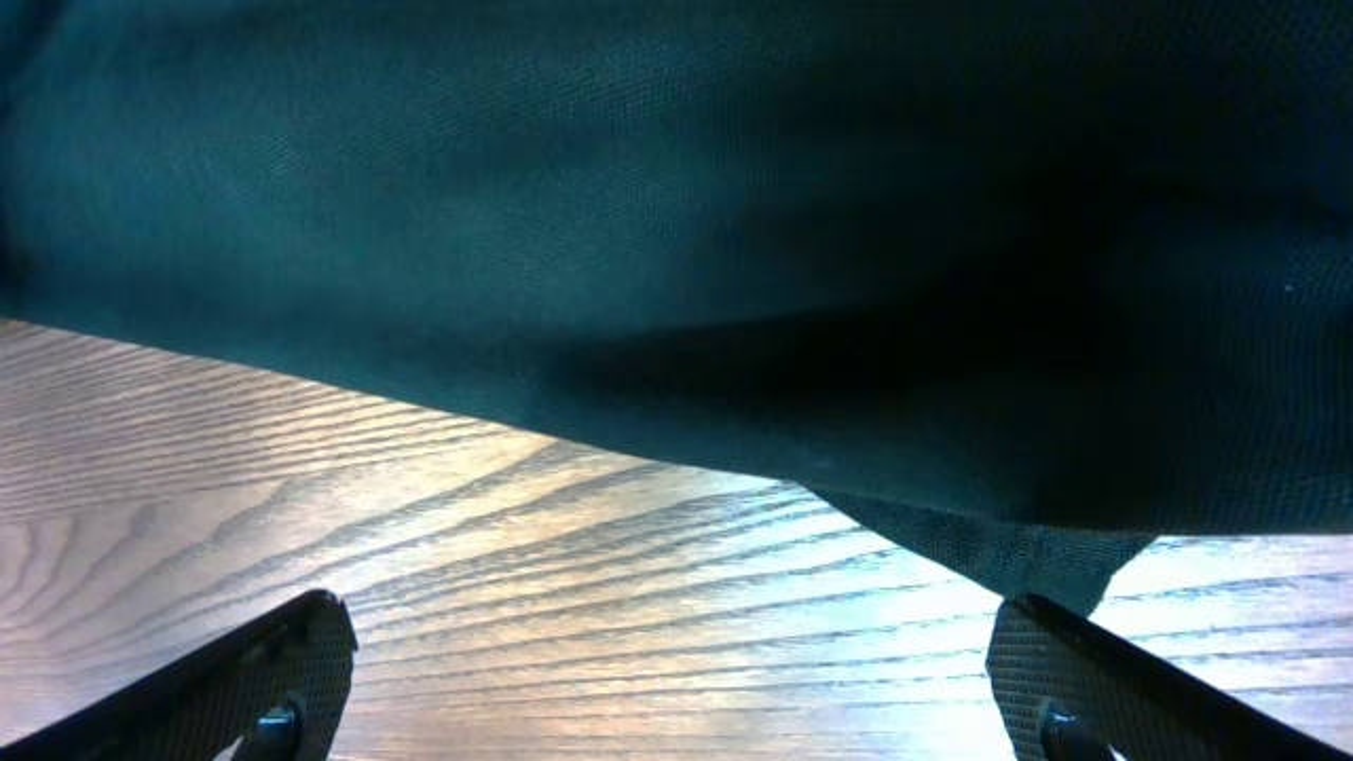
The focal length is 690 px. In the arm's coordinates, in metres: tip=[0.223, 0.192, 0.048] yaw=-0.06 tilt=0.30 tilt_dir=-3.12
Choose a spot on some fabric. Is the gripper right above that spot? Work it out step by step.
Fabric: pixel (677, 210)
Spot straight below the gripper: (739, 460)
Gap right in the picture ≈ -0.017 m
Gap up in the picture ≈ 0.045 m
Picture right, in the arm's axes = (cos(yaw), sin(yaw)) = (cos(-0.06), sin(-0.06)) = (0.998, -0.060)
Picture up, in the arm's axes = (-sin(yaw), cos(yaw)) = (0.060, 0.998)
Move = gap right × picture right + gap up × picture up = -0.017 × (0.998, -0.060) + 0.045 × (0.060, 0.998) = (-0.014, 0.046) m
New position = tip + move = (0.223, 0.192) + (-0.014, 0.046) = (0.209, 0.238) m
Distance to move = √((-0.014)² + 0.046²) = 0.048 m
Lined up (within 0.02 m)? 0.048 ≥ 0.02, so no
